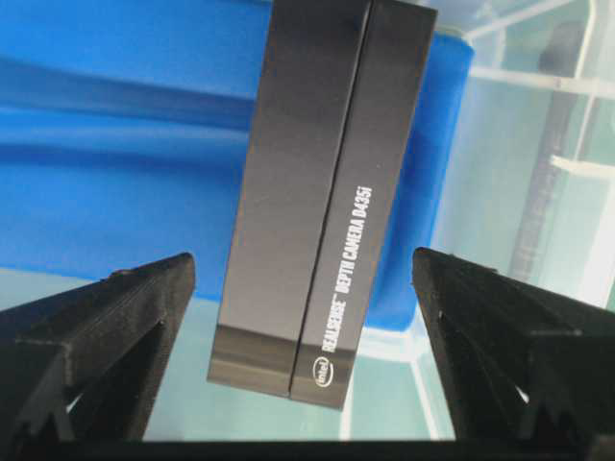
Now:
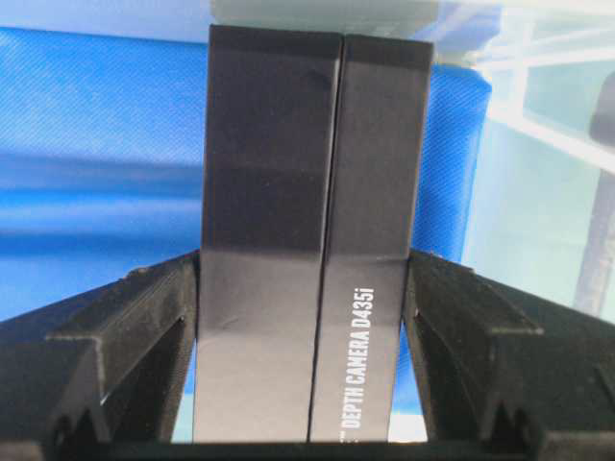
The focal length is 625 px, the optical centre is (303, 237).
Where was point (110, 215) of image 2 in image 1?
[151, 136]
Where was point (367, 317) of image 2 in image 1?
[366, 193]
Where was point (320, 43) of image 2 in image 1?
out of view
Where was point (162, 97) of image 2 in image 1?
[205, 39]
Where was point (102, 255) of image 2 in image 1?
[141, 171]
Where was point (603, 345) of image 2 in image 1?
on the gripper
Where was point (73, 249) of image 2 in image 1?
[117, 163]
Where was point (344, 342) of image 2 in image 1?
[347, 212]
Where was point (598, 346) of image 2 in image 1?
on the gripper
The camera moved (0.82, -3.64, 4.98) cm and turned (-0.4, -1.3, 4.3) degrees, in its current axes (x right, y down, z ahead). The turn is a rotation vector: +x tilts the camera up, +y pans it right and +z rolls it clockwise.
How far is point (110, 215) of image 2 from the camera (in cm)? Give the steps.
In image 1: (151, 136)
Lens distortion: small
With the camera's turn undone = (151, 136) rotated by (0.4, 1.3, -4.3) degrees = (159, 143)
Shift in y = 143 - 215 = -72 px
Pixels from centre = 143 - 237 = -94 px
Depth = (focal length × move down - pixels from centre × move ahead) / shift = (625 × (-3.64) - (-94) × 4.98) / (-72) = (-2275 - (-468.12)) / (-72) = -1806.88 / (-72) = 25.1 cm
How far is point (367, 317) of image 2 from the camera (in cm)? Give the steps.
In image 1: (366, 193)
Lens distortion: small
With the camera's turn undone = (366, 193) rotated by (0.4, 1.3, -4.3) degrees = (377, 183)
Shift in y = 183 - 317 = -134 px
Pixels from centre = 183 - 237 = -54 px
Depth = (focal length × move down - pixels from centre × move ahead) / shift = (625 × (-3.64) - (-54) × 4.98) / (-134) = (-2275 - (-268.92)) / (-134) = -2006.08 / (-134) = 15.0 cm
